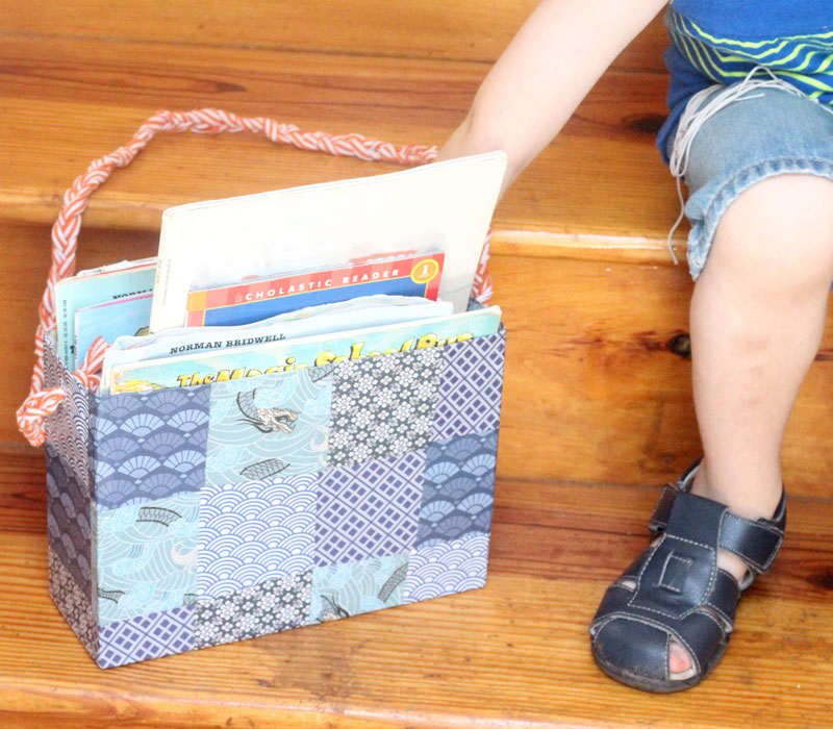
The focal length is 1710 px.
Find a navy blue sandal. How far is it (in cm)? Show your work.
Location: (680, 591)
Opposite edges: (620, 680), (782, 495)
Apparent size = √((782 − 620)² + (680 − 495)²) = 246 px
Actual size ≈ 13.5 cm
Distance = focal length × actual size ÷ apparent size = 1710 × 13.5 ÷ 246 = 93.8 cm
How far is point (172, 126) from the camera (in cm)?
107.7
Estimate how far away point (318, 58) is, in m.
1.244
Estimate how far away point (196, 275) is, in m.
0.825
